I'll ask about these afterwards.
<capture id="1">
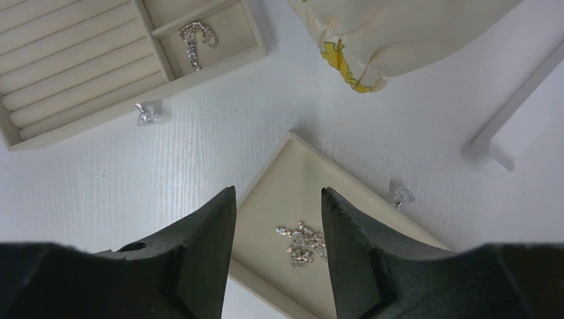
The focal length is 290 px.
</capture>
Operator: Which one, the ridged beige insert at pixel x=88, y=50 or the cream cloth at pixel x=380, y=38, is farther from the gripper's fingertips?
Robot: ridged beige insert
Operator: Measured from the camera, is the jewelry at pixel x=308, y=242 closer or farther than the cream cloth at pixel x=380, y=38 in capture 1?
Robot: farther
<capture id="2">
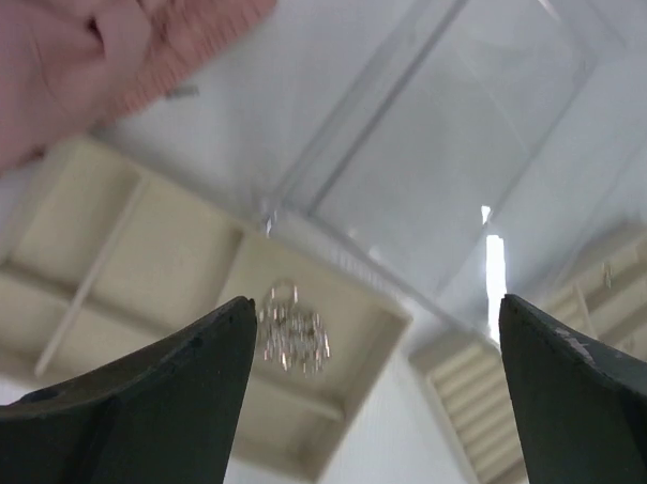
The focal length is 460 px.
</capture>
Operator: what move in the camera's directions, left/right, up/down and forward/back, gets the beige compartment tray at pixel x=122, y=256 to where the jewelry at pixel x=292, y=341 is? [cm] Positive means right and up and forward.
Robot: [9.2, -5.7, 4.0]
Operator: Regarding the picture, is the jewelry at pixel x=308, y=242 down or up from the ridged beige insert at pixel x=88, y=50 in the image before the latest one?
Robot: down
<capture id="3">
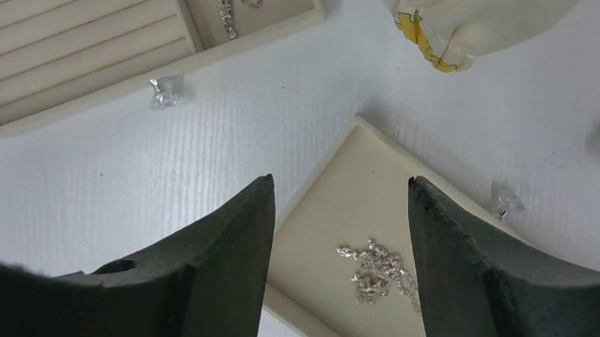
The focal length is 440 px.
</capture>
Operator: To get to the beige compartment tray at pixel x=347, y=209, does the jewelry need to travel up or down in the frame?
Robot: up
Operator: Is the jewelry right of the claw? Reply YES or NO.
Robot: YES.
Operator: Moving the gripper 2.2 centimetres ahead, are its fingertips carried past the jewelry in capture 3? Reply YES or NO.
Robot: NO.
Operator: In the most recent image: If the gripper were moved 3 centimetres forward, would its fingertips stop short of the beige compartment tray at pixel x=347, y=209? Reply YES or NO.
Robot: YES.
